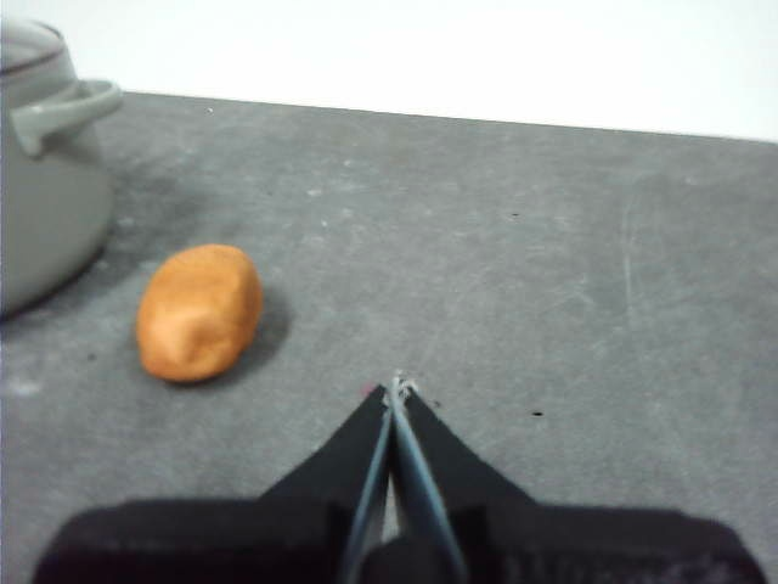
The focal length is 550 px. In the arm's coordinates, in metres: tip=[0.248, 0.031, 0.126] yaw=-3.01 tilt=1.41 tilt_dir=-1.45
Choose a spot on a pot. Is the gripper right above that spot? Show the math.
Pot: at (57, 200)
Spot straight below the gripper: below the image
Offset right in the image ≈ -0.196 m
Offset up in the image ≈ 0.201 m
Image right, in the arm's axes = (cos(yaw), sin(yaw)) = (cos(-3.01), sin(-3.01)) = (-0.991, -0.131)
Image up, in the arm's axes = (-sin(yaw), cos(yaw)) = (0.131, -0.991)
Move = offset right × image right + offset up × image up = -0.196 × (-0.991, -0.131) + 0.201 × (0.131, -0.991) = (0.221, -0.174) m
Goal = tip + move = (0.248, 0.031) + (0.221, -0.174) = (0.469, -0.143) m
Distance to move = √(0.221² + (-0.174)²) = 0.281 m
Lined up (within 0.02 m)? 0.281 ≥ 0.02, so no
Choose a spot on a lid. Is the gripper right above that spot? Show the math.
Lid: at (33, 43)
Spot straight below the gripper: below the image
Offset right in the image ≈ -0.230 m
Offset up in the image ≈ 0.273 m
Image right, in the arm's axes = (cos(yaw), sin(yaw)) = (cos(-3.01), sin(-3.01)) = (-0.991, -0.131)
Image up, in the arm's axes = (-sin(yaw), cos(yaw)) = (0.131, -0.991)
Move = offset right × image right + offset up × image up = -0.230 × (-0.991, -0.131) + 0.273 × (0.131, -0.991) = (0.264, -0.240) m
Goal = tip + move = (0.248, 0.031) + (0.264, -0.240) = (0.512, -0.209) m
Distance to move = √(0.264² + (-0.240)²) = 0.357 m
Lined up (within 0.02 m)? 0.357 ≥ 0.02, so no
